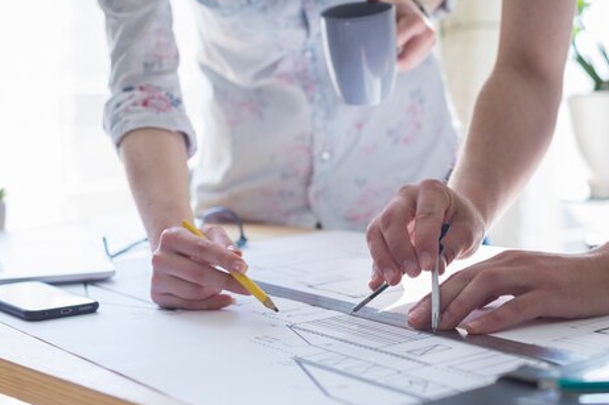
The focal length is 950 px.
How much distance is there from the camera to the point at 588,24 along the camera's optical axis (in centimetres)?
301

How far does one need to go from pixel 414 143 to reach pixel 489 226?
0.46 m

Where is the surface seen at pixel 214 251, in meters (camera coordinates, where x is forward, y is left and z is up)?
(1.03, 0.10, -0.05)

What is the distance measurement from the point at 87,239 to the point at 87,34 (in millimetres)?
1056

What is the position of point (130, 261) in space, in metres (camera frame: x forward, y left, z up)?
(1.36, 0.25, -0.08)

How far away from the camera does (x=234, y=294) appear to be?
1.11m

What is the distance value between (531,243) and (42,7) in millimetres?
1680

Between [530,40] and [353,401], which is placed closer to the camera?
[353,401]

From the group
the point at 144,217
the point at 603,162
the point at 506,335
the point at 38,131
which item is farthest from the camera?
the point at 603,162

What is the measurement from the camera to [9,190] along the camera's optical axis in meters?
2.32

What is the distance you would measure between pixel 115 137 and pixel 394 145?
1.67 feet

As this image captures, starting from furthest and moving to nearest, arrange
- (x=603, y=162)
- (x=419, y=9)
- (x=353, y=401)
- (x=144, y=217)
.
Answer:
(x=603, y=162) > (x=419, y=9) > (x=144, y=217) > (x=353, y=401)

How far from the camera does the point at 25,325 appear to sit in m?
1.01

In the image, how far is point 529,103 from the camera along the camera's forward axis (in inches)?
51.7

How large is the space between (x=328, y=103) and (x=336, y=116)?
0.08ft

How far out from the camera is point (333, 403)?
0.71 meters

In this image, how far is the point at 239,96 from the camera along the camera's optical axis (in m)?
1.61

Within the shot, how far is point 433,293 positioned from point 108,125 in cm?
64

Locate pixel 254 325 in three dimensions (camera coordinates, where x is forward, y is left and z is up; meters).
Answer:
(0.97, 0.05, -0.12)

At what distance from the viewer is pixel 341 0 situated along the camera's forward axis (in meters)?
1.57

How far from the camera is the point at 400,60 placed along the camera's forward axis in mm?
1491

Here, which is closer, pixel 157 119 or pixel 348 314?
pixel 348 314
